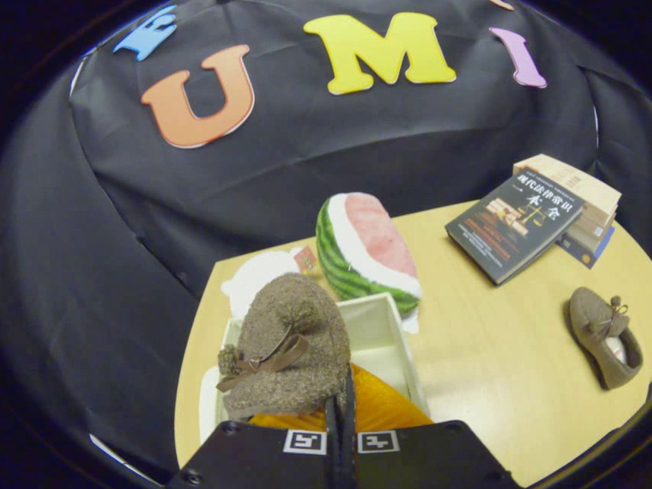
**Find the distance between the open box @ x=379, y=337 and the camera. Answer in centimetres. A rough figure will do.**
Somewhere near 29 cm.

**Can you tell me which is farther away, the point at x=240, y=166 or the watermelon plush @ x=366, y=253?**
The farther one is the point at x=240, y=166.

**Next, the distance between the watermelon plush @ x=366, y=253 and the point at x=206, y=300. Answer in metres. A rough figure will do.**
~0.47 m

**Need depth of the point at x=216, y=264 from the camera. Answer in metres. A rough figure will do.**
I'd say 0.72 m.

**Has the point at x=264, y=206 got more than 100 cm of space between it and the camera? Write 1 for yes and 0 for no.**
0

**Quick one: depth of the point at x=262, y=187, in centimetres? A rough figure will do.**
65 cm from the camera.

